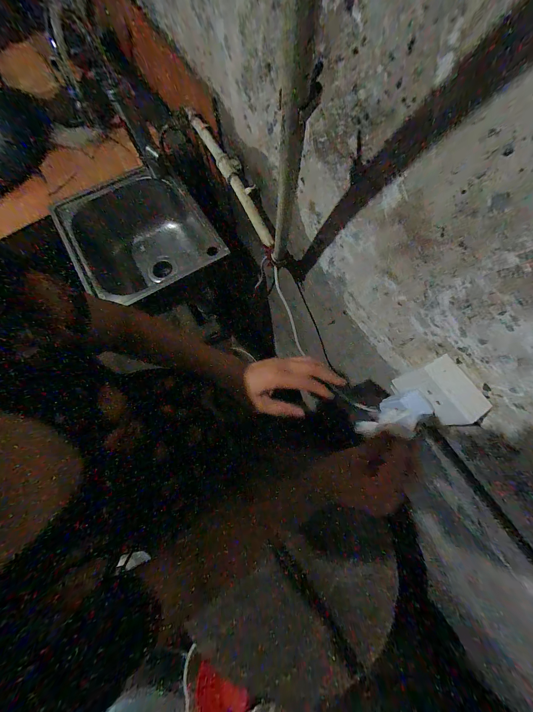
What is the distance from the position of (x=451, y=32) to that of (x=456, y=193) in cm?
10.7

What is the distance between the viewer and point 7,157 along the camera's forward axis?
65.4 centimetres

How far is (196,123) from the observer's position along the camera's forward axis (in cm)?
56.8

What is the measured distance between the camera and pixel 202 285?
72.0 cm

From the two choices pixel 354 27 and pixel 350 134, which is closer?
pixel 354 27

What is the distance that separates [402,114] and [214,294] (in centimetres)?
58.1

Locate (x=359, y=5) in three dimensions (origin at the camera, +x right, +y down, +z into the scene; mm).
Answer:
(84, -317, 217)

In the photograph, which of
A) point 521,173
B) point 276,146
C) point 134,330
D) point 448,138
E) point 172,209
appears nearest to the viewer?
point 521,173

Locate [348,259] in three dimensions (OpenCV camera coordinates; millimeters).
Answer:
(139, -163, 407)

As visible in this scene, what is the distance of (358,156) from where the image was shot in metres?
0.292

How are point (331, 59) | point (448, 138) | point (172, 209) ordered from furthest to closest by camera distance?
point (172, 209), point (331, 59), point (448, 138)

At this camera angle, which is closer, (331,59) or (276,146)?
(331,59)

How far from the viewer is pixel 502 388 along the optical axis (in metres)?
0.283

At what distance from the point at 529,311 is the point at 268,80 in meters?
0.465

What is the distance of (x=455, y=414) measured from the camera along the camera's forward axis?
31.1cm

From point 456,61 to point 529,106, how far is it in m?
0.066

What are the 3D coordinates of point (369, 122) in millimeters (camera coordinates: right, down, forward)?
(111, -254, 260)

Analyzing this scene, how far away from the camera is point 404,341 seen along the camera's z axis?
0.383 meters

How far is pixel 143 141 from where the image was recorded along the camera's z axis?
643 mm

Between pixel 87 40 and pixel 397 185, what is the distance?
0.670m

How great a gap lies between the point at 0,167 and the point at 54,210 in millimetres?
151

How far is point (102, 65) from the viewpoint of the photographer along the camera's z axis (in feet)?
1.646

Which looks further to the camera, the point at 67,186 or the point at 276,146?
the point at 67,186
